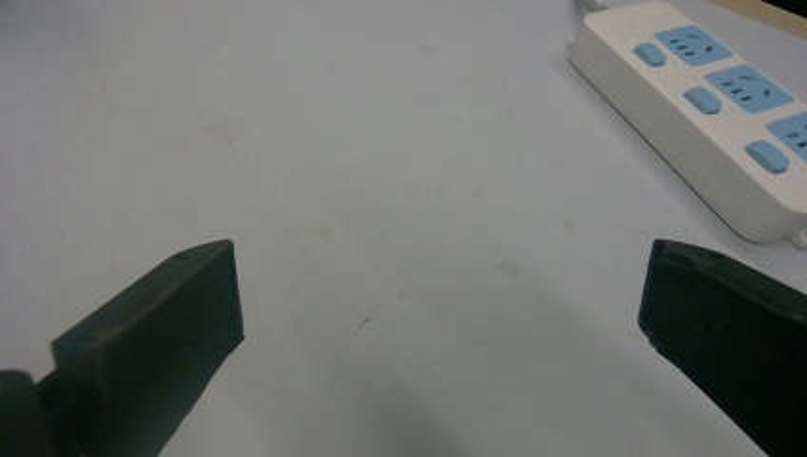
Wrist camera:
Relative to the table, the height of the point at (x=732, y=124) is 0.030 m.
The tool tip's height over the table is 0.070 m.
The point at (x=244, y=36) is 0.000 m above the table.
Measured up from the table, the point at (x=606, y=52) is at 0.026 m.
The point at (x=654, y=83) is 0.029 m above the table.
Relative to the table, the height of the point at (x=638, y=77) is 0.027 m.
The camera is 0.167 m above the table.
